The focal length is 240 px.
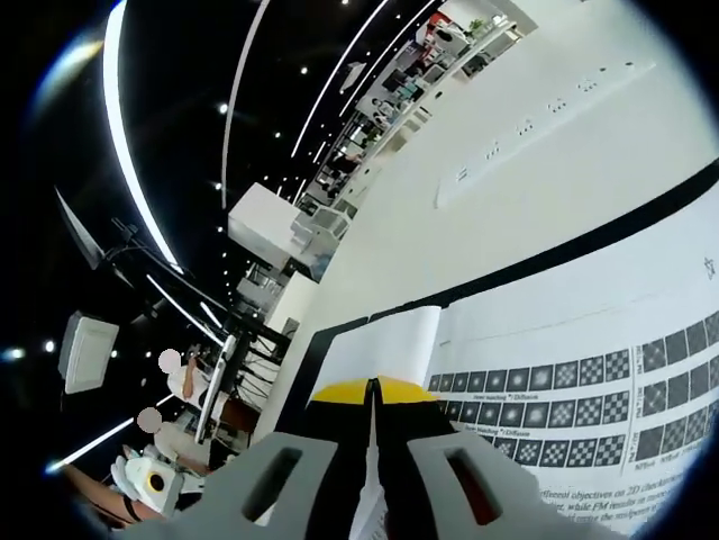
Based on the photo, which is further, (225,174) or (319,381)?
(225,174)

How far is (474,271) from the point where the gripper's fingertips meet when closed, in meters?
0.09

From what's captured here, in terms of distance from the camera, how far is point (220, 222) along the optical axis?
3.99m

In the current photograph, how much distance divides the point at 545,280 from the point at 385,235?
0.27m

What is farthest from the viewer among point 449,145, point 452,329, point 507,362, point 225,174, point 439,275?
point 225,174

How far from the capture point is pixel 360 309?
25.9 cm

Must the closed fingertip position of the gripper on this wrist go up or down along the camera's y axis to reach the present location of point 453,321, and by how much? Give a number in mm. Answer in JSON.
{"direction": "up", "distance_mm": 40}

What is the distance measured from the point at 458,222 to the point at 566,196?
0.311 feet

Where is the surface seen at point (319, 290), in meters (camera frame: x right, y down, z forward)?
(-0.116, 0.037, 0.551)

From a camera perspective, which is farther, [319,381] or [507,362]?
[319,381]

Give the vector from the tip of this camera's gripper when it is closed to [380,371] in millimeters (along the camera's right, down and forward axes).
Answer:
(3, 0, 18)

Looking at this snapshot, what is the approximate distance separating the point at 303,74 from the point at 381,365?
188.54 inches

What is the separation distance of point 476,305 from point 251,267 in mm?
5261

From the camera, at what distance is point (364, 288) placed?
11.24 inches

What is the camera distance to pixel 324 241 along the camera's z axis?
3720 mm

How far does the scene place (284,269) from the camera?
4528 millimetres

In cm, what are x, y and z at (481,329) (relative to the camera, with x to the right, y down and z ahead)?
(4.6, 2.2, 8.8)

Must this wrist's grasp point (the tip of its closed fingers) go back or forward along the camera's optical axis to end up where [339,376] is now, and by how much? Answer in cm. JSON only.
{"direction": "forward", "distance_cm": 7.1}

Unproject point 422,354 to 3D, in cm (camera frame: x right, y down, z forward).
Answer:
(2.8, 4.1, 11.4)

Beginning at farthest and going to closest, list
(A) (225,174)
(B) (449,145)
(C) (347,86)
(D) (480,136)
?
(C) (347,86) > (A) (225,174) > (B) (449,145) > (D) (480,136)

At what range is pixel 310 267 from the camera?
4067mm

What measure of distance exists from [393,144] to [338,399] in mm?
2905

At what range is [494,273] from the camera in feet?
0.38

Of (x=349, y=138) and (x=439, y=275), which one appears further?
(x=349, y=138)

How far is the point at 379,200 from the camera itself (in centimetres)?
52.7

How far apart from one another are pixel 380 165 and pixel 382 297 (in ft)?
7.88

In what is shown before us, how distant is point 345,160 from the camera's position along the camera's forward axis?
4.59m
